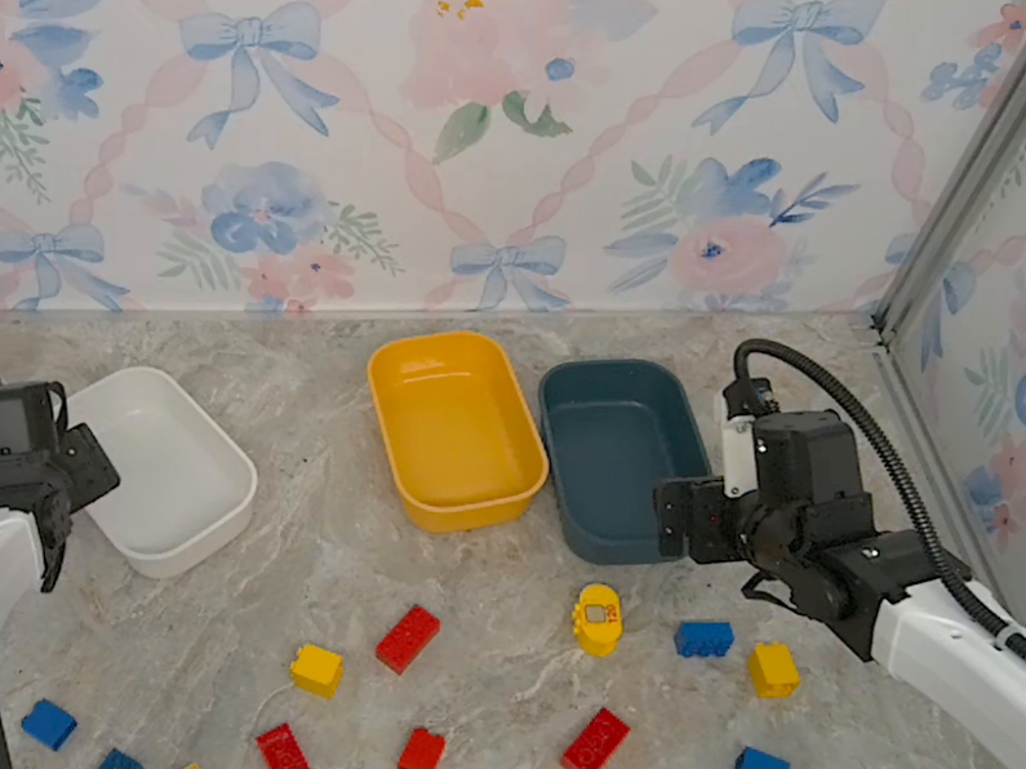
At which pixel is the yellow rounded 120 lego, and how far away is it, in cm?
(599, 607), 94.6 cm
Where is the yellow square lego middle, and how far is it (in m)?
(315, 670), 0.909 m
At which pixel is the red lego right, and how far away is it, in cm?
(604, 729), 88.0 cm
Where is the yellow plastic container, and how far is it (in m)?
(457, 431), 1.164 m
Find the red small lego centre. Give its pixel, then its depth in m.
(423, 750), 0.881 m
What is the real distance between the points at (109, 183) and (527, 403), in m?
0.544
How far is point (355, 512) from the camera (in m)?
1.050
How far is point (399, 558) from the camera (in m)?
1.012
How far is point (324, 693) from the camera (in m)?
0.913
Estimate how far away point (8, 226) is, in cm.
115.8
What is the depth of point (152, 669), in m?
0.936
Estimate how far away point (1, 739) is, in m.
0.502
